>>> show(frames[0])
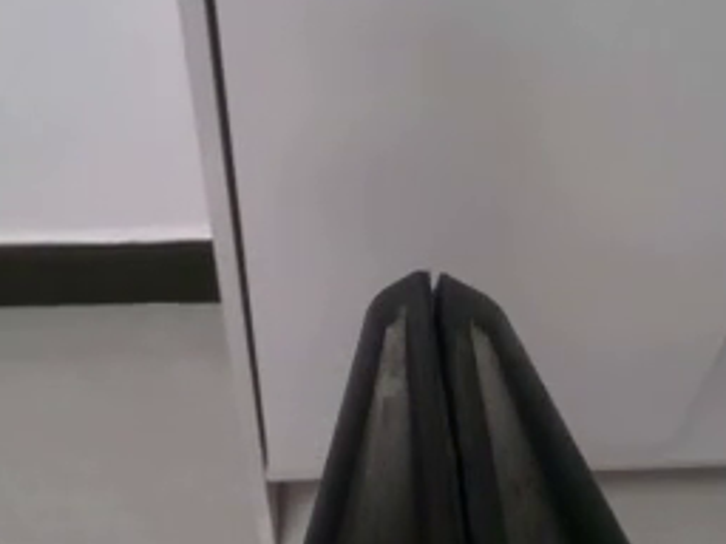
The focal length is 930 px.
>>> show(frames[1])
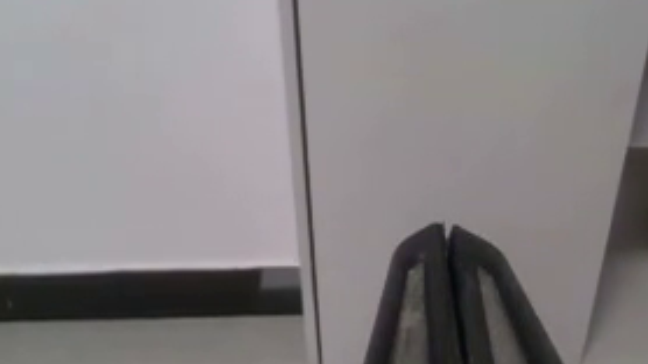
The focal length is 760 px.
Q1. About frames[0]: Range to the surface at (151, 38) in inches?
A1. 23.1 inches, roughly.

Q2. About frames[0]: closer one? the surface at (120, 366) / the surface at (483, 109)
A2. The surface at (483, 109) is the nearer one.

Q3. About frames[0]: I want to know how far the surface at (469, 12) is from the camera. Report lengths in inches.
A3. Roughly 12.1 inches from the viewpoint.

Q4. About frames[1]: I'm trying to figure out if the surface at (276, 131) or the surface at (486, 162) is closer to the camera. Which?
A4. The surface at (486, 162), by the look of it.

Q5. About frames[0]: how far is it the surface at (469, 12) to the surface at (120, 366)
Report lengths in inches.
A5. I'd say 18.8 inches.

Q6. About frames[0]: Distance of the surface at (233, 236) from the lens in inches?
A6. The depth is 14.4 inches.

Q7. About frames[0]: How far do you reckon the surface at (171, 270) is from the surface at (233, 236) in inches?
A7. approx 14.2 inches

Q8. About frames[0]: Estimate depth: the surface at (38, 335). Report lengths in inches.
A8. 28.2 inches.

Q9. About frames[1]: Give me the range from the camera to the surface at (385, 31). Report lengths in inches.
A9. I'd say 19.8 inches.

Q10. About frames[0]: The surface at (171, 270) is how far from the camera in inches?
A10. Roughly 28.1 inches.

